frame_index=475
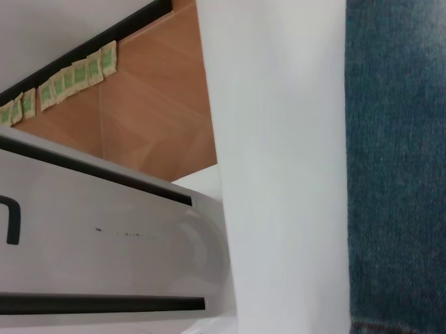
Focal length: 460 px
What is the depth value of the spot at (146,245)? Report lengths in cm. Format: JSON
{"estimate_cm": 54.1}
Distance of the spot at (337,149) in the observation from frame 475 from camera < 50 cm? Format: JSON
{"estimate": true}
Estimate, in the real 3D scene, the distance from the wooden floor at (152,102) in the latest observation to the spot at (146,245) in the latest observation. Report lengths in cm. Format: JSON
{"estimate_cm": 82.4}
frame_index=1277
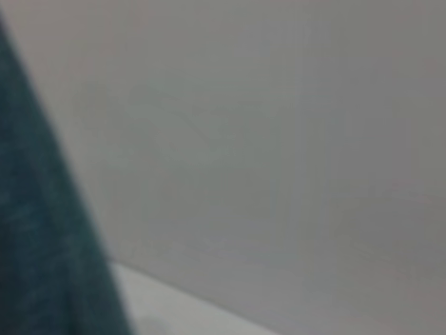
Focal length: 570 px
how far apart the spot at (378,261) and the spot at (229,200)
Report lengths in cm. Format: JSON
{"estimate_cm": 10.6}
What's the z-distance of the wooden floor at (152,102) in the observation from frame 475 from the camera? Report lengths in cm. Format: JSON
{"estimate_cm": 131.0}
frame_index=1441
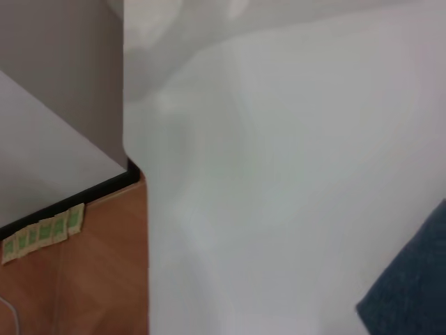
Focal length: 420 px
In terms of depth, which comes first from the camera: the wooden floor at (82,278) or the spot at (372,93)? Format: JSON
{"estimate": "spot at (372,93)"}
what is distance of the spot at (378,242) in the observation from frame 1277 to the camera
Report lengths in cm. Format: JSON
{"estimate_cm": 34.5}
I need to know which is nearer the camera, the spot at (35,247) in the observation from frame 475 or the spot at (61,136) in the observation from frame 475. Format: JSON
{"estimate": "spot at (35,247) in the observation from frame 475"}
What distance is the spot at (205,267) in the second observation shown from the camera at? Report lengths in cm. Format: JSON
{"estimate_cm": 43.4}
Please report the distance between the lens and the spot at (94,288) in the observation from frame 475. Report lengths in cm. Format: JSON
{"estimate_cm": 45.6}
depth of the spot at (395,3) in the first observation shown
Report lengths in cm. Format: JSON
{"estimate_cm": 24.6}
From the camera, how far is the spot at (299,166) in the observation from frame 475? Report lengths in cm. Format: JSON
{"estimate_cm": 24.2}
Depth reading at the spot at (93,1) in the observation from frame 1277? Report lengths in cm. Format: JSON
{"estimate_cm": 39.3}
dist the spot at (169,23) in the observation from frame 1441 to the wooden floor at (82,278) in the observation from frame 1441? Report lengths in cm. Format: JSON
{"estimate_cm": 104.9}
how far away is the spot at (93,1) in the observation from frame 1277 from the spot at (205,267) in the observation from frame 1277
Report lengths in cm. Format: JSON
{"estimate_cm": 20.7}
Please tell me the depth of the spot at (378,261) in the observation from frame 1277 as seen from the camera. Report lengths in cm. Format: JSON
{"estimate_cm": 35.0}
